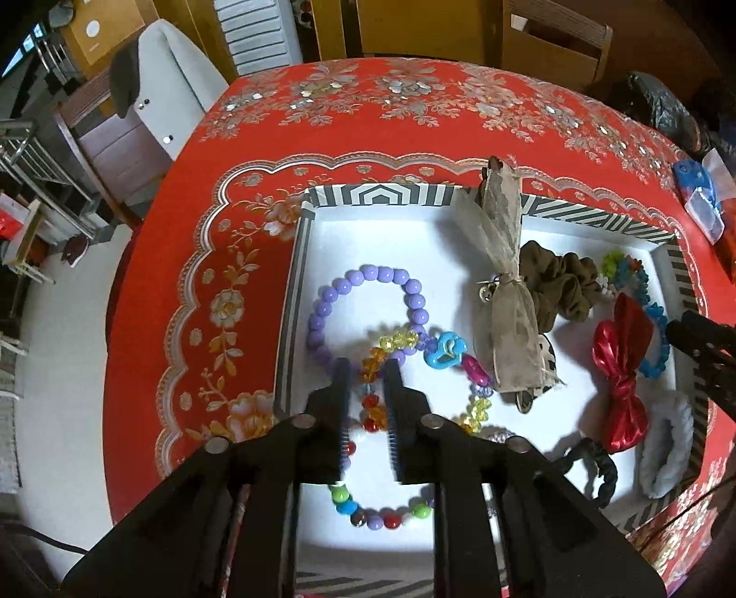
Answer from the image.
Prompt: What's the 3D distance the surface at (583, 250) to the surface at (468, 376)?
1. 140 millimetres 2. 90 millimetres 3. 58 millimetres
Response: 1. 140 millimetres

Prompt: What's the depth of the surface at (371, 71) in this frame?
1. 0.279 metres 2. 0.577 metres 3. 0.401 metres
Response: 1. 0.279 metres

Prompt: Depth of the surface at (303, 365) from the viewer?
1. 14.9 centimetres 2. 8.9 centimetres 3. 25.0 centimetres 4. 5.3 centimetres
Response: 1. 14.9 centimetres

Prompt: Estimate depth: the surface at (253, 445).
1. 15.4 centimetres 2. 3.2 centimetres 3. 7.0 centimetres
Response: 3. 7.0 centimetres

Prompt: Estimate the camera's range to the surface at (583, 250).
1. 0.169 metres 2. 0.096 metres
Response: 1. 0.169 metres

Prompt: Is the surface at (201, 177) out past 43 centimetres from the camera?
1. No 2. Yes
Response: 1. No

